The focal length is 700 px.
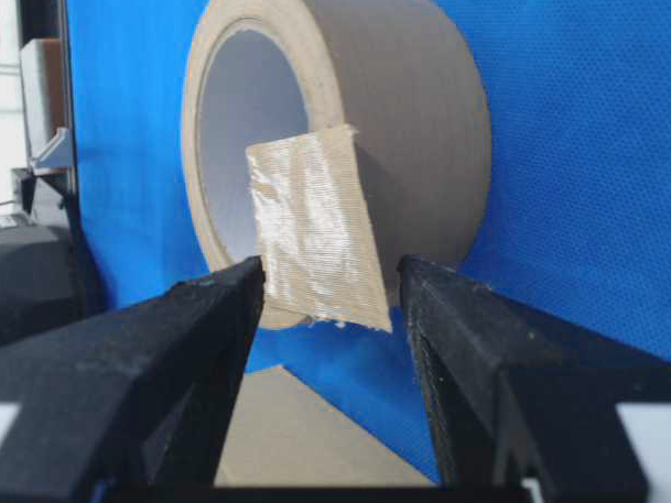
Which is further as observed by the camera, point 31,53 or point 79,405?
point 31,53

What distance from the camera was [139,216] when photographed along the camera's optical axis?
44.8 centimetres

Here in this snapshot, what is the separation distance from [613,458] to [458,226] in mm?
129

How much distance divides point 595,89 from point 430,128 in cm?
4.2

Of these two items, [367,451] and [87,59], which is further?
[87,59]

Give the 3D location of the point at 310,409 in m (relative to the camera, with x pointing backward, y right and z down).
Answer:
(-0.264, -0.010, 0.060)

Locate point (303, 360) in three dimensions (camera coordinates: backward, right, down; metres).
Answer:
(-0.289, -0.013, 0.045)

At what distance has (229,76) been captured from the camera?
0.779 feet

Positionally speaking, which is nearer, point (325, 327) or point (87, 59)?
point (325, 327)

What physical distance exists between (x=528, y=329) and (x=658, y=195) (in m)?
0.073

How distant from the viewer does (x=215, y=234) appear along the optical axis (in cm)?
23.8

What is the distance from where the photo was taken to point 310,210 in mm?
179

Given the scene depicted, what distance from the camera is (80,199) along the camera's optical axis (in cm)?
57.0

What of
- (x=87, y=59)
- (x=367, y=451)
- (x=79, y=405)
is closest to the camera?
(x=79, y=405)

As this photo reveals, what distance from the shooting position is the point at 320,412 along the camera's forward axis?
0.263 metres

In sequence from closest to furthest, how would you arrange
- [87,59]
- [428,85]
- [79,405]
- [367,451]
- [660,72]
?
1. [79,405]
2. [660,72]
3. [428,85]
4. [367,451]
5. [87,59]

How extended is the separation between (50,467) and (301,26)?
0.449ft

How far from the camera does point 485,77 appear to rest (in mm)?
188

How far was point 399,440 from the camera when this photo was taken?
237mm

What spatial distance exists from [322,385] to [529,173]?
5.28 inches

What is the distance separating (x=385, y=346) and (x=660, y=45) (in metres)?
0.130

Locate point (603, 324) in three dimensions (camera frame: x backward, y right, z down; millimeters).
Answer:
(-163, 62, 17)

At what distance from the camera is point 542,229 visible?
176 mm
